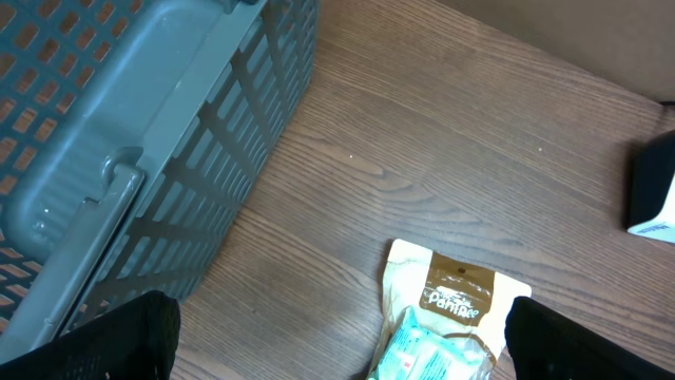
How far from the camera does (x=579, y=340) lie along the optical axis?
0.224 ft

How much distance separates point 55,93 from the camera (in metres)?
0.381

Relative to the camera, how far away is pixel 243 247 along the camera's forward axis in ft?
1.320

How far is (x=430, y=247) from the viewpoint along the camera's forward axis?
40.4cm

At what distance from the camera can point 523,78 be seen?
0.451 m

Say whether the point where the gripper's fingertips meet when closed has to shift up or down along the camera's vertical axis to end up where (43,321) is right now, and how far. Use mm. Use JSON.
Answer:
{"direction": "down", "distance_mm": 25}

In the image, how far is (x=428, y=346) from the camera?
330 millimetres

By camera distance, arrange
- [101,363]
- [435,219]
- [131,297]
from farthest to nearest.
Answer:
[435,219] > [131,297] > [101,363]

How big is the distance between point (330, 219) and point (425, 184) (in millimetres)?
124

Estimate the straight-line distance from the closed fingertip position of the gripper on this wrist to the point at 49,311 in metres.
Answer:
0.146

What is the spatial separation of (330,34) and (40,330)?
1.418ft

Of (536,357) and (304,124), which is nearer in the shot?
(536,357)

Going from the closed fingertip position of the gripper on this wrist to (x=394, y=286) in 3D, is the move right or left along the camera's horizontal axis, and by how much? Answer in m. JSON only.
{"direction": "right", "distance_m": 0.062}

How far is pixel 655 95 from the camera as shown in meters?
0.439

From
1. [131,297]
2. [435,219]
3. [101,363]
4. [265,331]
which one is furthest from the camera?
[435,219]

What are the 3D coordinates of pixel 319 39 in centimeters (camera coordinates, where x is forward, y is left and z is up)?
(46.1, 2.7, 20.4)

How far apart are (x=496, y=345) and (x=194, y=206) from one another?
0.323m

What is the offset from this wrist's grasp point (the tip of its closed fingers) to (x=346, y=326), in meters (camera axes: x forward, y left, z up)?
(0.290, -0.010, -0.119)

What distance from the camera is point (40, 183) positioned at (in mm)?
396

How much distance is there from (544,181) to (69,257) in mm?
466

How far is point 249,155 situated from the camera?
1.072ft

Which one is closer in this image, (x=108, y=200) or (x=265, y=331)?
(x=108, y=200)

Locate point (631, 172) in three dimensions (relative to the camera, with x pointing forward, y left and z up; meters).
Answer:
(0.424, -0.366, 0.023)

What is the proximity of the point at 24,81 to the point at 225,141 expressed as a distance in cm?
26.9

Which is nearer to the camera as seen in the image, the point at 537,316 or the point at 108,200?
the point at 537,316

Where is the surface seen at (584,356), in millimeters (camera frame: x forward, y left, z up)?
(66, -48, -32)

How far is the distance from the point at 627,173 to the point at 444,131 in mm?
233
